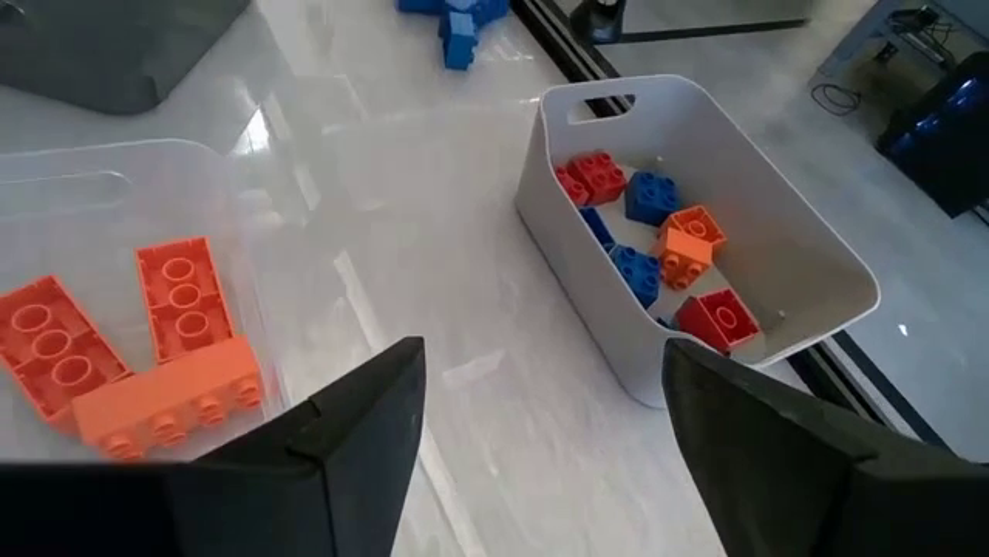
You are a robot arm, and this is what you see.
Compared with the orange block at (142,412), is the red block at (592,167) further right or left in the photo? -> right
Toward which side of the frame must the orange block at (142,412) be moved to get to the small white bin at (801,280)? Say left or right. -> right
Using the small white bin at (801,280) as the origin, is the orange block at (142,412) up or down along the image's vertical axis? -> down
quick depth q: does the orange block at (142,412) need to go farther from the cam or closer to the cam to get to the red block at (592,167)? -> farther
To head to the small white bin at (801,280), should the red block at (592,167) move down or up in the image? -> down
